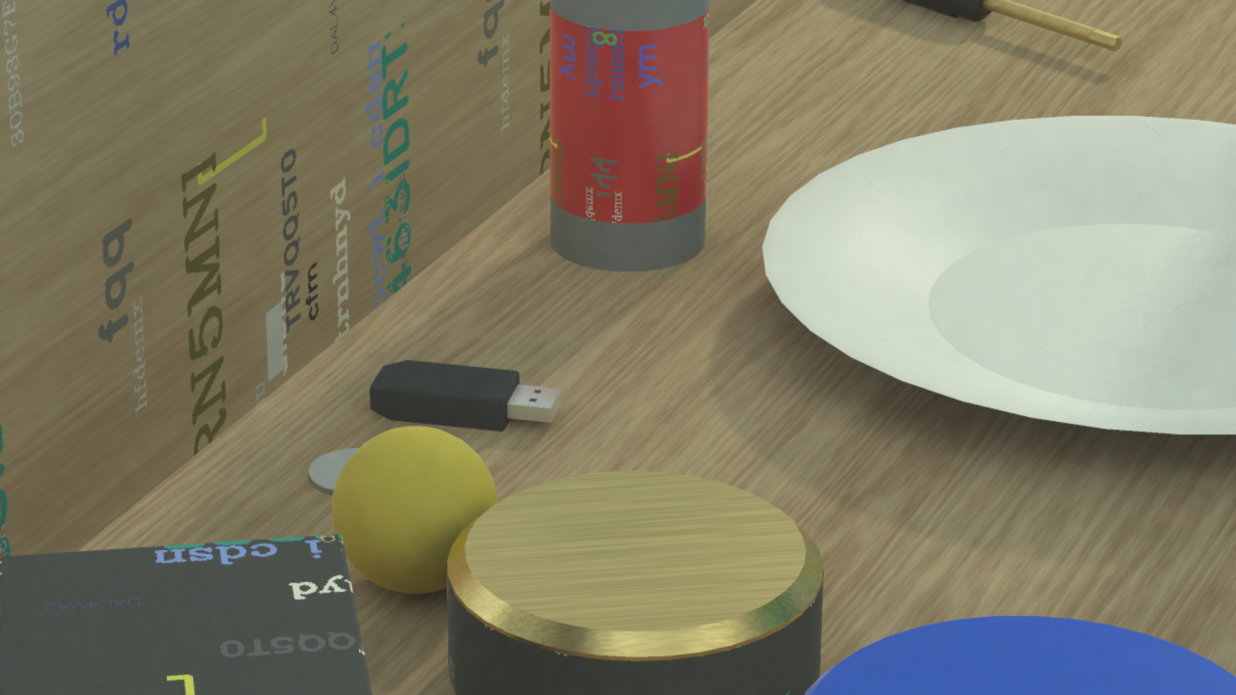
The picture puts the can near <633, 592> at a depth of 33 inches.
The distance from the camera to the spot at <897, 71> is 48 inches.
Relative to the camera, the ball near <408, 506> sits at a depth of 35 inches.
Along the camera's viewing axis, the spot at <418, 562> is 35 inches out.
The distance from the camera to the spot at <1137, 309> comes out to 41 inches.
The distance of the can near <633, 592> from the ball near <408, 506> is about 3 inches.
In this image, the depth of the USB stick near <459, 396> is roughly 39 inches.
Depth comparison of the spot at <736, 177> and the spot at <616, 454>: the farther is the spot at <736, 177>.
